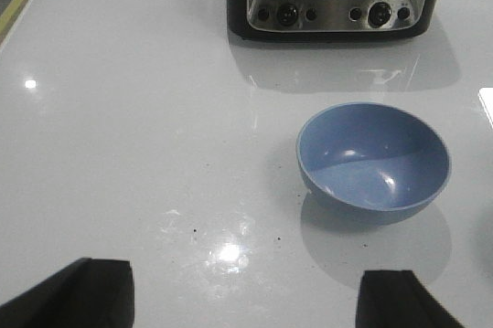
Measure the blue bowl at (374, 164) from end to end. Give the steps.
Actual size ≈ 13.4 cm
Edge pixels: (301, 131), (439, 192)
Size in pixels = √((439 − 301)² + (192 − 131)²) = 151 px
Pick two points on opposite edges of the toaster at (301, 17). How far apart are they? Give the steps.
Actual size ≈ 25.8 cm
Edge pixels: (227, 17), (430, 17)
Size in pixels = 430 − 227 = 203 px
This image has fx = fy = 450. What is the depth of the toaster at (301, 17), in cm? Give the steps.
Distance = focal length × actual size ÷ size in pixels = 450 × 25.8 ÷ 203 = 57.2 cm
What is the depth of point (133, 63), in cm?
58.5
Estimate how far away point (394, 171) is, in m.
0.45
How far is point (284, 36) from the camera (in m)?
0.58
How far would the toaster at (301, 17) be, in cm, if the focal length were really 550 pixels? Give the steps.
Distance = focal length × actual size ÷ size in pixels = 550 × 25.8 ÷ 203 = 69.9 cm
